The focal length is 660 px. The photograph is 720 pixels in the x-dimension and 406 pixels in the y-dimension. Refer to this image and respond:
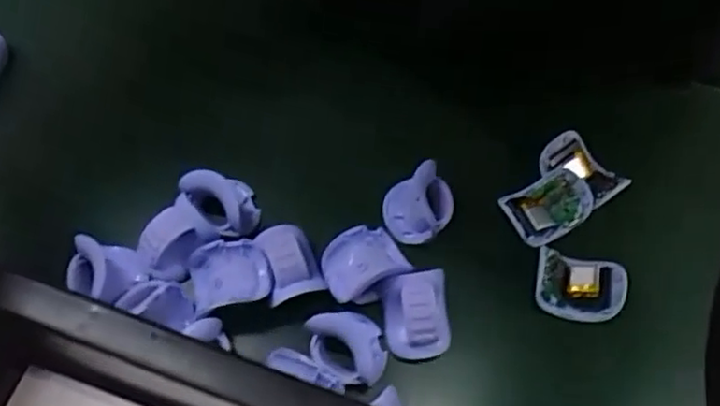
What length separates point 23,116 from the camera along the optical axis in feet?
1.307

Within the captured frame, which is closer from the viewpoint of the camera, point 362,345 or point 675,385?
point 362,345

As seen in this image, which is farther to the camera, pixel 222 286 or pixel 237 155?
pixel 237 155

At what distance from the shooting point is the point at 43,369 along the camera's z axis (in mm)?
286

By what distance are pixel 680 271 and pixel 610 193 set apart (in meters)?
0.093

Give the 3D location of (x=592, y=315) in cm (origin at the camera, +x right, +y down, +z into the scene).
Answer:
(11.0, 5.3, 31.1)

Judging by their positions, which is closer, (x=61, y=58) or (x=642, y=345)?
(x=642, y=345)

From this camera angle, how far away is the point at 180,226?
300mm

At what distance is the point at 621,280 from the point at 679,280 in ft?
0.309

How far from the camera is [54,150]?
412 millimetres

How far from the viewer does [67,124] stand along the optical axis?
42.0cm

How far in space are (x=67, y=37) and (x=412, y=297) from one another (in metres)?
0.287

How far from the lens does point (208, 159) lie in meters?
0.478

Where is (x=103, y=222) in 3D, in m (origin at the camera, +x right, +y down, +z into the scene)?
(-0.168, 0.013, 0.430)

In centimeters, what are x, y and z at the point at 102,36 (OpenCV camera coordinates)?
(-17.0, -11.0, 43.4)

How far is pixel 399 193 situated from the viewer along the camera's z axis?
0.335 metres

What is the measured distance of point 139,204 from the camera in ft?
1.466

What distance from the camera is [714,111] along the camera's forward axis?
386 millimetres

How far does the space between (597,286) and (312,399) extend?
160 mm

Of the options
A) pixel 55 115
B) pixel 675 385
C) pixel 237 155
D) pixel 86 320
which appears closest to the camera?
pixel 86 320

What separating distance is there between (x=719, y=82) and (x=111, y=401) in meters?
0.367

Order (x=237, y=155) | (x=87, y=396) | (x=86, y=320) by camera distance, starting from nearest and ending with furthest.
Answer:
(x=86, y=320)
(x=87, y=396)
(x=237, y=155)

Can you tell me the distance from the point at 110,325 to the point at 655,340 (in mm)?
297
